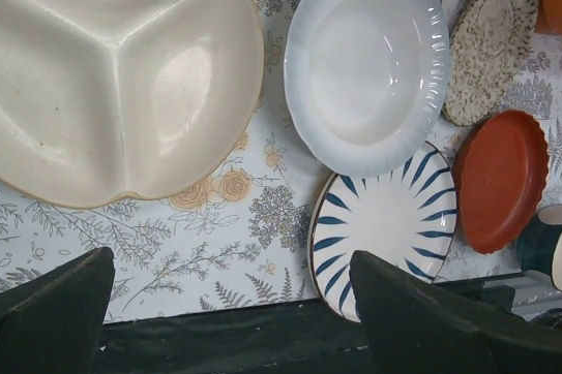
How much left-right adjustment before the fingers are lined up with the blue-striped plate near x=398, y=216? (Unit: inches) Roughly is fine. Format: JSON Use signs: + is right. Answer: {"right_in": 7}
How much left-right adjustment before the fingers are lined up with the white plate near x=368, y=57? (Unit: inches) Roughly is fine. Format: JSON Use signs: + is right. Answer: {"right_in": 5}
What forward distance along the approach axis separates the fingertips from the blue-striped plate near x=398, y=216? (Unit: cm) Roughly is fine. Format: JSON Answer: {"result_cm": 19}
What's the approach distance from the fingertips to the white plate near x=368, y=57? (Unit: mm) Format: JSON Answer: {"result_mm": 259}
